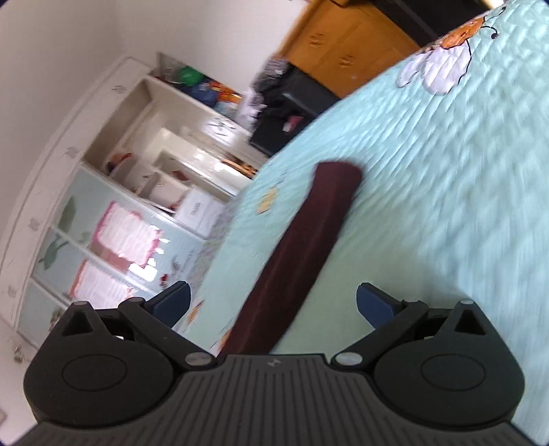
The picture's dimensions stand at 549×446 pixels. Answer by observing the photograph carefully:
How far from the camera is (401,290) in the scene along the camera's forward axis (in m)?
0.142

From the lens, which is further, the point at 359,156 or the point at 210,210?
the point at 210,210

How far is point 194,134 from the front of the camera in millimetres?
3204

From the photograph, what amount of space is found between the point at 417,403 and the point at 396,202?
0.560 ft

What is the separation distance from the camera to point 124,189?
2.189 m

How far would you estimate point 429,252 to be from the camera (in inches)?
5.30

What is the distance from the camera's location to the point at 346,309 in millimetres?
178

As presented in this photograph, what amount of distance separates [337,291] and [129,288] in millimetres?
2416

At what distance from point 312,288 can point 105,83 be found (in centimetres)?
341.7

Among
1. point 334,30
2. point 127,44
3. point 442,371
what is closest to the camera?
point 442,371

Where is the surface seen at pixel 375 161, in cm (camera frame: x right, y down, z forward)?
(10.1, -6.9, 24.4)

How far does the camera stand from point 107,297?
77.67 inches

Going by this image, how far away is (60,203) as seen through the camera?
1885mm

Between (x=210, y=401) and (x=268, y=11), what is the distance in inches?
92.17

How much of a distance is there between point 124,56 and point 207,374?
3.689 meters

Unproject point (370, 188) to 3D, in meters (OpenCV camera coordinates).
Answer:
(0.088, -0.038, 0.232)

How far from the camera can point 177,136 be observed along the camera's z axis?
3.215 metres

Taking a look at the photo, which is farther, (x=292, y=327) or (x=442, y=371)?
(x=292, y=327)

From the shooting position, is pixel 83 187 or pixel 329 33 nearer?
pixel 329 33

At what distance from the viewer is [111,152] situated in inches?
102.67

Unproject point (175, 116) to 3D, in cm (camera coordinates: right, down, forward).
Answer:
(-133.8, -147.5, 296.2)

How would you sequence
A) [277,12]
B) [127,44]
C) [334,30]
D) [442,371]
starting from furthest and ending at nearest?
[127,44]
[277,12]
[334,30]
[442,371]

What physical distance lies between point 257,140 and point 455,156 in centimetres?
171.7
